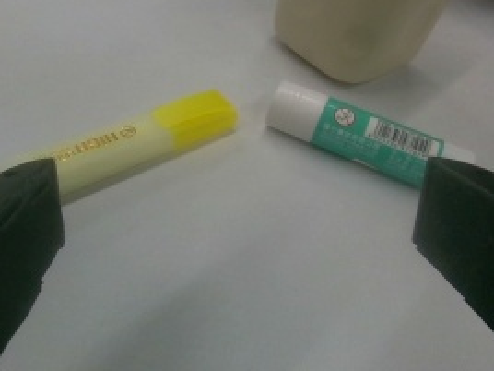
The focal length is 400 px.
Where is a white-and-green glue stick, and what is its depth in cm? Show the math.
Pixel: (358, 130)
Edges: (359, 162), (377, 117)
Size in pixels = sqrt((377 - 359)^2 + (162 - 117)^2) = 48 px
Real size ≈ 2.3 cm
Depth = focal length * real size / size in pixels = 400 * 2.3 / 48 = 19.2 cm
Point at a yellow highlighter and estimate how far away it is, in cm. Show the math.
Pixel: (122, 144)
Edges: (103, 127), (119, 172)
Size in pixels = sqrt((119 - 103)^2 + (172 - 127)^2) = 48 px
Real size ≈ 2.3 cm
Depth = focal length * real size / size in pixels = 400 * 2.3 / 48 = 19.2 cm
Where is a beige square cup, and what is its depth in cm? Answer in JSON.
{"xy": [362, 2], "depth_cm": 20.9}
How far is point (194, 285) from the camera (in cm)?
15.3
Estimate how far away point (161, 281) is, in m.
0.153
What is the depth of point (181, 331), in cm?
14.1
